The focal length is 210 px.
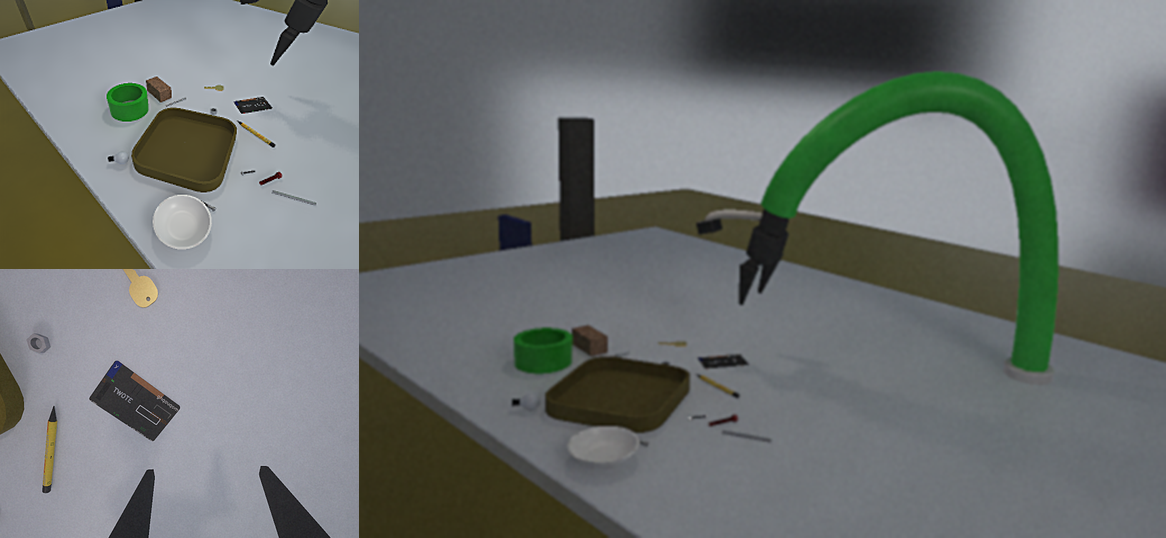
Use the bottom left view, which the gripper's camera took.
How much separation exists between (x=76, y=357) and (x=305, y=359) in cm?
24.3

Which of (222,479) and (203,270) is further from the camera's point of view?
(222,479)

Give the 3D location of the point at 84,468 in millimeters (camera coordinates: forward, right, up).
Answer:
(253, -113, -78)

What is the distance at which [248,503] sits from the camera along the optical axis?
0.916 feet

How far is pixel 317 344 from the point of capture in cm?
22.4

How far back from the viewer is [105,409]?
0.232 m

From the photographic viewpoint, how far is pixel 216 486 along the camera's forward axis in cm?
26.9

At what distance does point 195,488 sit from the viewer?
268 millimetres

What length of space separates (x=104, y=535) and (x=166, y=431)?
0.171 metres

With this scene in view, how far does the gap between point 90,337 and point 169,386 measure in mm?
93

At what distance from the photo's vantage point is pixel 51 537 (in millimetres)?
279

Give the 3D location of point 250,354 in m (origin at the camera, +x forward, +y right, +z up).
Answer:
(0.224, 0.076, 0.052)

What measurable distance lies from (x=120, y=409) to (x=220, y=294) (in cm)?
15.7

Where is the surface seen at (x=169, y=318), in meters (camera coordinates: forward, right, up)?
(0.210, -0.010, 0.084)

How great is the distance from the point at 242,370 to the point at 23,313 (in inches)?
8.83

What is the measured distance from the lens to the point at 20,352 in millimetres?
212

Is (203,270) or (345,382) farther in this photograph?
(345,382)

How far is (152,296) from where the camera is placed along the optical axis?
7.89 inches

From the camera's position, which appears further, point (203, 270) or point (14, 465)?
point (14, 465)

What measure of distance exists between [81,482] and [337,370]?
32.6 cm

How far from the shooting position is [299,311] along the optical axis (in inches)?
8.40
